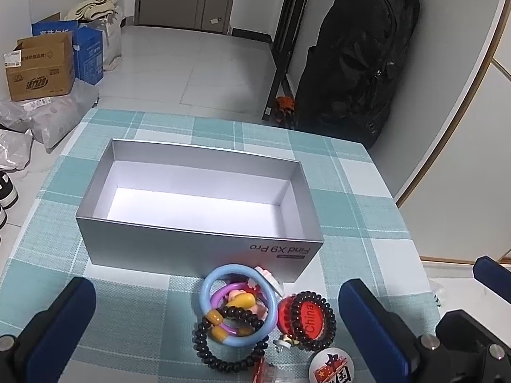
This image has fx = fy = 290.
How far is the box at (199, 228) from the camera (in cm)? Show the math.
Real size: about 11.5 cm
Edge pixels: (194, 276), (208, 148)
Apparent size = sqrt((208 - 194)^2 + (276 - 148)^2) = 129 px
Depth = focal length * real size / apparent size = 290 * 11.5 / 129 = 25.9 cm
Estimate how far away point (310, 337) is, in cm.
19.7
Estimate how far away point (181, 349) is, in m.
0.189
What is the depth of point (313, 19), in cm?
102.2
